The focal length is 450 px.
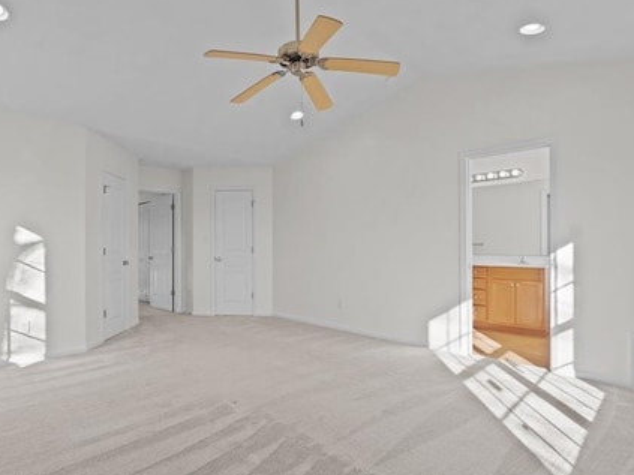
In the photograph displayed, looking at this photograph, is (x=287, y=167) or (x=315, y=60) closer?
(x=315, y=60)

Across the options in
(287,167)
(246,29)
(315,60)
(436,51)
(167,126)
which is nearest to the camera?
(315,60)

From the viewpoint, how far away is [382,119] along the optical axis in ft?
17.8

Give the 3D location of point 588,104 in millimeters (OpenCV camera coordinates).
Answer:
(2221, -1109, 4011)

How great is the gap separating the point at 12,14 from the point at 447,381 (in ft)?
14.1

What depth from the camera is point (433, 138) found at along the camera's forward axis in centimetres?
498

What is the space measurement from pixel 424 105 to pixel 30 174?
13.7ft

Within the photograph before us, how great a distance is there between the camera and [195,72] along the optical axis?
4.03 m

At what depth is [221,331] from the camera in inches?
223

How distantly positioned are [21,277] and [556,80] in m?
5.25

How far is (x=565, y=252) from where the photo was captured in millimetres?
4100

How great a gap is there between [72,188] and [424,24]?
3.70 m

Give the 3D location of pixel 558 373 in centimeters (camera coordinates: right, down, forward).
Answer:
(205, 118, 413)

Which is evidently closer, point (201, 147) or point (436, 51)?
point (436, 51)

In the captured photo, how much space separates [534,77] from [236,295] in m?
4.86

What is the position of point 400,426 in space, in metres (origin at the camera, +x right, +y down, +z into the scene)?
(0.51, 1.19, 2.88)

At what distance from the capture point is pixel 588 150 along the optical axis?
4014 millimetres

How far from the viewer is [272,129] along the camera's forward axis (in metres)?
5.64

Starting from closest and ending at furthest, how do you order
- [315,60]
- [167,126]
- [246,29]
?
1. [315,60]
2. [246,29]
3. [167,126]

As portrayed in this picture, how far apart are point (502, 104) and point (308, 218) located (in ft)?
9.49

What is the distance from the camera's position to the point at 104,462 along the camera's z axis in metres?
2.24

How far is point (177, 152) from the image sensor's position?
19.3 ft

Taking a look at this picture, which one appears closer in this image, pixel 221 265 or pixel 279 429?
pixel 279 429
